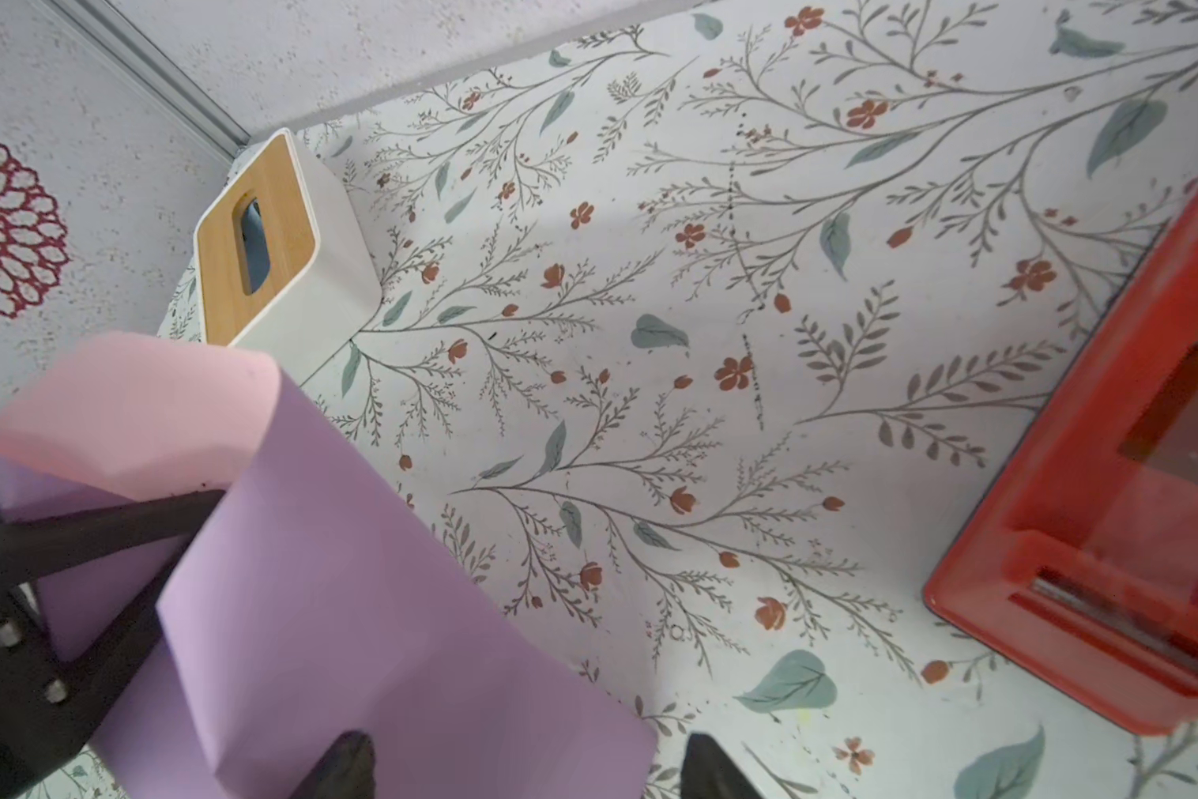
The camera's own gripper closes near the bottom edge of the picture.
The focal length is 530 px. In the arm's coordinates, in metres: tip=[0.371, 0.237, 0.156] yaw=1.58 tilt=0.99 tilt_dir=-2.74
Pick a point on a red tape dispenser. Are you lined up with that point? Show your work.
Red tape dispenser: at (1113, 567)
Spot straight below the gripper: (711, 743)
Error right in the picture ≈ 0.108 m
Error up in the picture ≈ 0.038 m
Picture right, in the arm's axes = (cos(yaw), sin(yaw)) = (cos(1.58), sin(1.58)) = (-0.009, 1.000)
Picture up, in the arm's axes = (-sin(yaw), cos(yaw)) = (-1.000, -0.009)
Move = error right × picture right + error up × picture up = 0.108 × (-0.009, 1.000) + 0.038 × (-1.000, -0.009) = (-0.039, 0.108) m
New position = tip + move = (0.371, 0.237) + (-0.039, 0.108) = (0.332, 0.345) m
Distance to move = √((-0.039)² + 0.108²) = 0.115 m
Lined up (within 0.02 m)? 0.115 ≥ 0.02, so no
